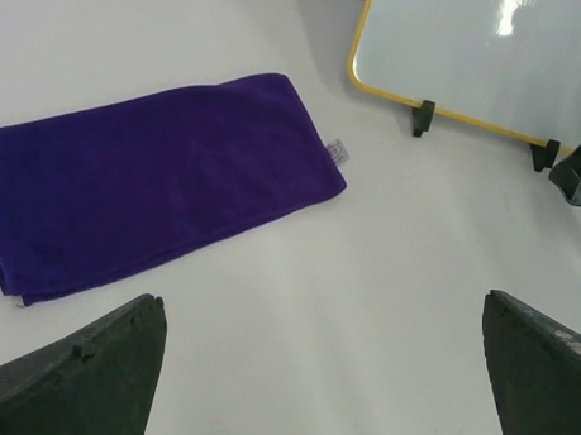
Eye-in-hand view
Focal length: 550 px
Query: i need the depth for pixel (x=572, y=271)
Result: 0.538m.
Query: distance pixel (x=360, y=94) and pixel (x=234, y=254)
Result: 0.245m.
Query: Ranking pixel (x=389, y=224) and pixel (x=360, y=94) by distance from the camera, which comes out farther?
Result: Pixel (x=360, y=94).
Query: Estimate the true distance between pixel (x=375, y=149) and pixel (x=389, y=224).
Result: 0.088m.
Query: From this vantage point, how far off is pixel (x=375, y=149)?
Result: 0.556m.
